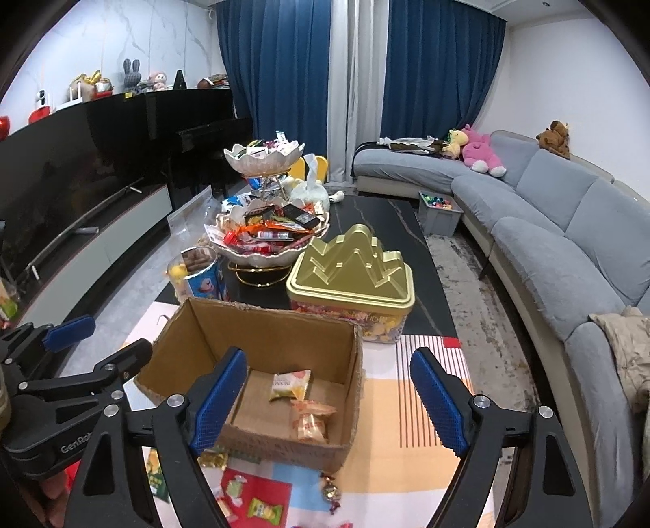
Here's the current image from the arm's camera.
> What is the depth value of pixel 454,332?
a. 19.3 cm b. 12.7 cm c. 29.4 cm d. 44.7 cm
d. 44.7 cm
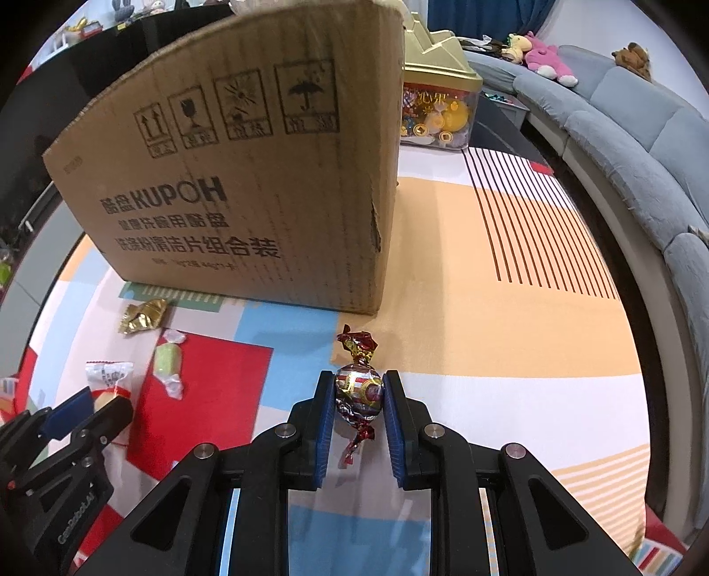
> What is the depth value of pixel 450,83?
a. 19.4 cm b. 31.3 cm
a. 19.4 cm
